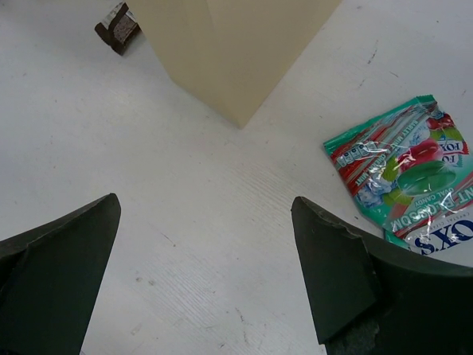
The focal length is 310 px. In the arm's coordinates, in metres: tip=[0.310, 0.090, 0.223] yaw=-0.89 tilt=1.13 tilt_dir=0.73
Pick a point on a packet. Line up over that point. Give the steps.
Packet: at (403, 163)
Going straight down, the gripper lands at: (234, 227)
Error right in the picture ≈ 0.173 m
Error up in the picture ≈ 0.062 m
Picture right, in the arm's axes = (cos(yaw), sin(yaw)) = (cos(-0.89), sin(-0.89)) = (0.629, -0.777)
Picture up, in the arm's axes = (-sin(yaw), cos(yaw)) = (0.777, 0.629)
Move = error right × picture right + error up × picture up = 0.173 × (0.629, -0.777) + 0.062 × (0.777, 0.629) = (0.157, -0.095) m
Target = tip + move = (0.310, 0.090) + (0.157, -0.095) = (0.467, -0.005) m
Distance to move = √(0.157² + (-0.095)²) = 0.184 m
Lined up before moving (within 0.02 m)? 0.184 ≥ 0.02, so no
